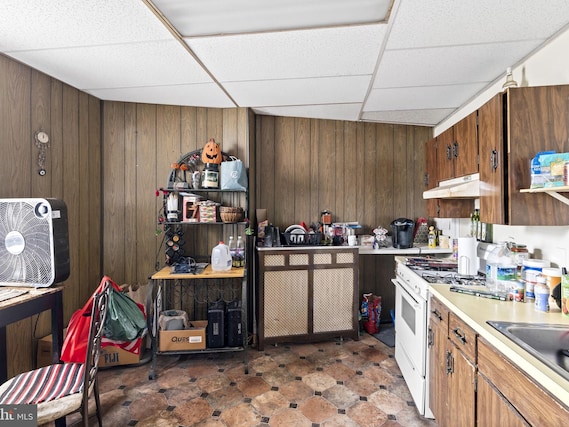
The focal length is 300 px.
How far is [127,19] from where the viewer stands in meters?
1.57

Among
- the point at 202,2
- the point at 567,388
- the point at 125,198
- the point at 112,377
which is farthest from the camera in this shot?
the point at 125,198

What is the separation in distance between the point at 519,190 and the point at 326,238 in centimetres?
180

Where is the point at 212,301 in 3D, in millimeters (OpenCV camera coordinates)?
(-712, 874, 2981)

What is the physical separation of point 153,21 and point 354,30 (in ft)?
3.54

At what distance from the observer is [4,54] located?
78.5 inches

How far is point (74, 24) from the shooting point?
162cm

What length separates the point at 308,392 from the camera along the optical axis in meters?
2.18

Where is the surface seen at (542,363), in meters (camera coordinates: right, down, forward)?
(0.84, 0.49, 0.97)

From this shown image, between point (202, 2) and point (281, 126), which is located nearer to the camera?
point (202, 2)

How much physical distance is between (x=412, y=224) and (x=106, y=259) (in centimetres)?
312

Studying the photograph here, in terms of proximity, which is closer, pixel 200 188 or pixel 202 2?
pixel 202 2

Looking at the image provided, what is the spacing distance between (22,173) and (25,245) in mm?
664

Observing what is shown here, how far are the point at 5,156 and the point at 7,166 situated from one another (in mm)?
66

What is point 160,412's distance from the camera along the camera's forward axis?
1988 millimetres

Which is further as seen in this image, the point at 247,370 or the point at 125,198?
the point at 125,198

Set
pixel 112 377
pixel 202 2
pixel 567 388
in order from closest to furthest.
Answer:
pixel 567 388, pixel 202 2, pixel 112 377

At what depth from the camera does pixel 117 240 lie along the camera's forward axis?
2.95 metres

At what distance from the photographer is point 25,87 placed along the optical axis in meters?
2.16

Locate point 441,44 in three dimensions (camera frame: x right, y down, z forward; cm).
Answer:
(92, -99, 174)

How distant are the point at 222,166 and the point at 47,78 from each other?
1462mm

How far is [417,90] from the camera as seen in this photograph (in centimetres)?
243

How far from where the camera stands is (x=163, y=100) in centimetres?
282
